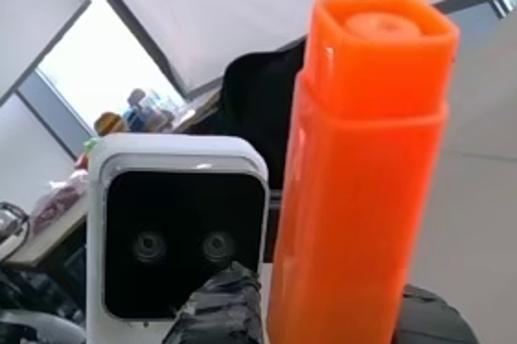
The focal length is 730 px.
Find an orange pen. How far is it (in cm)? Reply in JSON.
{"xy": [370, 91], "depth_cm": 5.6}
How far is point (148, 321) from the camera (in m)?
0.19
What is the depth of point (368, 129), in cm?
5.7
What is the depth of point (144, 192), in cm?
18.0
